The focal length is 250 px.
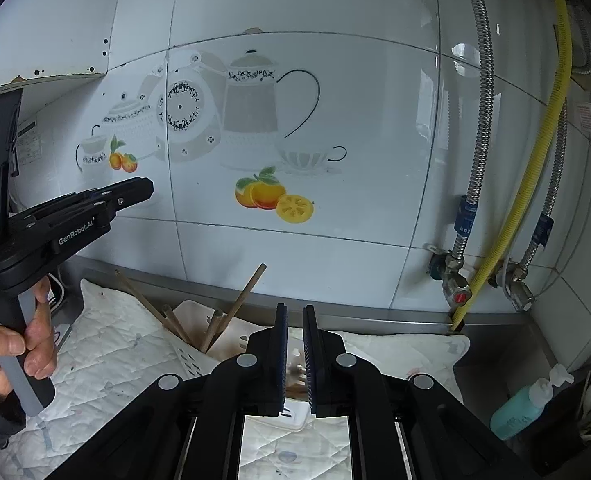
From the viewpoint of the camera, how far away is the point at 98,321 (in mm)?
402

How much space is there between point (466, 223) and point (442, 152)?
0.087m

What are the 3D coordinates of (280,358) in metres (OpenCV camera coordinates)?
(-0.005, 0.042, 0.081)

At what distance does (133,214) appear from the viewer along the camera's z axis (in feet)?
1.145

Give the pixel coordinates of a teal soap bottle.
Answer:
(526, 404)

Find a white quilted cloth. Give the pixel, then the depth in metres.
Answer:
(100, 351), 0.339 metres

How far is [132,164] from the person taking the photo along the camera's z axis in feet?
1.010

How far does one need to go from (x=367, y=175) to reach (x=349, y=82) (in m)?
0.110

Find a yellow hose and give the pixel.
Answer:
(539, 142)

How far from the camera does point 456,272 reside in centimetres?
26.7

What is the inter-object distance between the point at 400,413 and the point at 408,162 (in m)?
0.265

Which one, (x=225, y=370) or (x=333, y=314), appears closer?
(x=225, y=370)

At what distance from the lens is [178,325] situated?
27.9 cm

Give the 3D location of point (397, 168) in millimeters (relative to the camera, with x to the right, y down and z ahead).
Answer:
(118, -84, 267)

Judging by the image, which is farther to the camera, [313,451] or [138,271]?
[138,271]

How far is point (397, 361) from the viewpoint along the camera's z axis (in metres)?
0.356

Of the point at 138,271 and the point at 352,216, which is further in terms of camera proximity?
the point at 138,271

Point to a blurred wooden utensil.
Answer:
(297,374)

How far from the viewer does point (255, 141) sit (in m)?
0.278

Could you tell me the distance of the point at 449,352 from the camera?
0.334m

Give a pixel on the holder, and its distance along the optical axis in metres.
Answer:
(195, 318), 0.313 metres

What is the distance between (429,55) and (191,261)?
0.434 m
